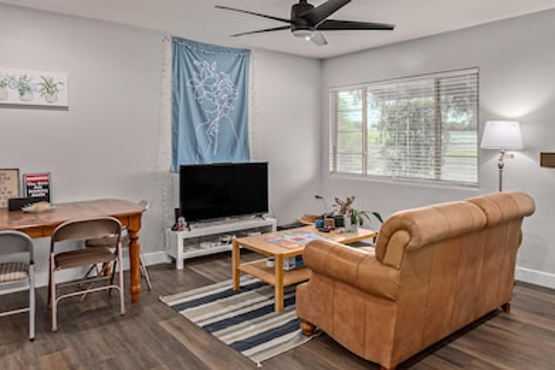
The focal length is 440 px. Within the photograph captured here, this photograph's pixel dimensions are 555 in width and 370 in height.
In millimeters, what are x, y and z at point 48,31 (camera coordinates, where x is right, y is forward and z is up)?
(-2174, 4457, 1503)

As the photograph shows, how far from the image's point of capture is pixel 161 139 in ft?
17.0

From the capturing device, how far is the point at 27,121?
4.46m

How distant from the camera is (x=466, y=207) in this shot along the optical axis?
2666 mm

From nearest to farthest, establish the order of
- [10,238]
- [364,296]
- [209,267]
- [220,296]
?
1. [364,296]
2. [10,238]
3. [220,296]
4. [209,267]

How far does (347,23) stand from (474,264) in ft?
6.42

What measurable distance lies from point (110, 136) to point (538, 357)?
171 inches

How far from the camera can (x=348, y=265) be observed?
8.71ft

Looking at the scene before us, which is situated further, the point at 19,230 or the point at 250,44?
the point at 250,44

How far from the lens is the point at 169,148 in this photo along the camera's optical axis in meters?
5.24

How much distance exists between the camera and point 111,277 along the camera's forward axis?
4.10m

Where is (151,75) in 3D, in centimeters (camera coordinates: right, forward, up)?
(-138, 502, 124)

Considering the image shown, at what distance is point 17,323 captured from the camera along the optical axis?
149 inches

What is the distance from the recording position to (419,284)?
2.51 meters

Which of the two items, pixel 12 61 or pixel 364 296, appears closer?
pixel 364 296

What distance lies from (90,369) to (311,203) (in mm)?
3936

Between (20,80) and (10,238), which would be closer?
(10,238)

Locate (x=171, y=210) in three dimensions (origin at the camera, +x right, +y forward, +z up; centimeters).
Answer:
(-119, 534, -27)

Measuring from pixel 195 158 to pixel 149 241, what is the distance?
1060 millimetres

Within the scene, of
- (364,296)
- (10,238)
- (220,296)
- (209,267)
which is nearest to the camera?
(364,296)

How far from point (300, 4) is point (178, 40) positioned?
2409mm

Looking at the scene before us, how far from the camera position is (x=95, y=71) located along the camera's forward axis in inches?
186

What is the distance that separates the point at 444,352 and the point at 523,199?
128cm
